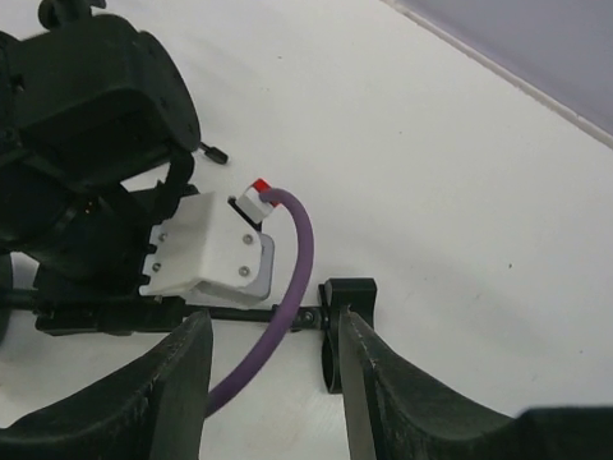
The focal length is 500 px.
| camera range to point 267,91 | 533 mm |
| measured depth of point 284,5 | 571 mm |
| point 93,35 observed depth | 199 mm |
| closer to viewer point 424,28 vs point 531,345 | point 531,345 |
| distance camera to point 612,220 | 541 mm |
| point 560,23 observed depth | 521 mm |
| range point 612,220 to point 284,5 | 428 mm |
